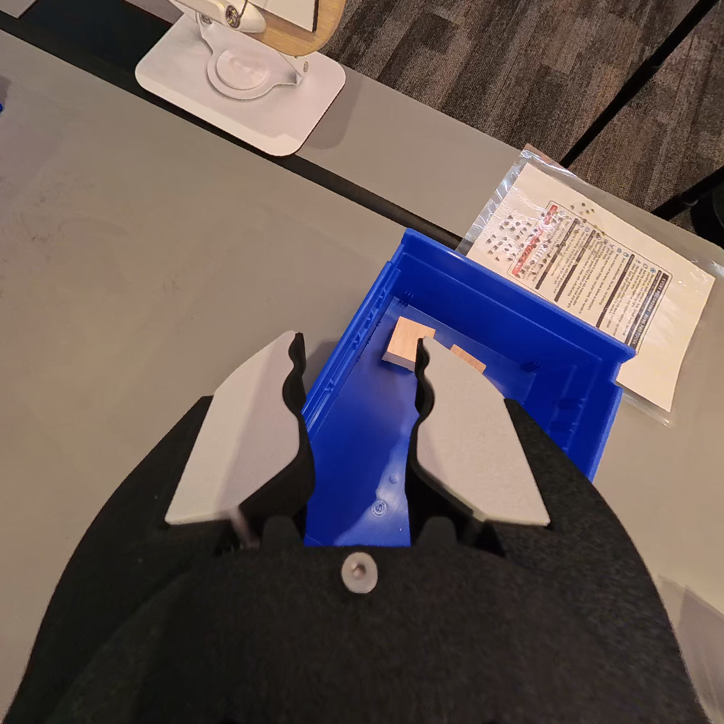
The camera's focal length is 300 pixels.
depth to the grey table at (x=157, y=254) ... 33.6 centimetres
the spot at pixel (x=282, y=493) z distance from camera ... 6.7 centimetres
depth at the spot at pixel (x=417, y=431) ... 8.0 centimetres
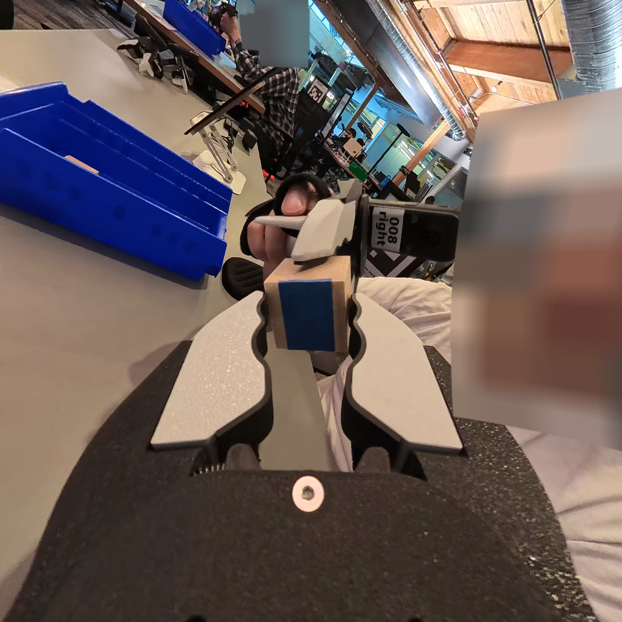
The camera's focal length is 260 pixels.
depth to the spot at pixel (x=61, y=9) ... 280.2 centimetres
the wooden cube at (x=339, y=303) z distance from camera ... 12.1 centimetres
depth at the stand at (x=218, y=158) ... 84.3 centimetres
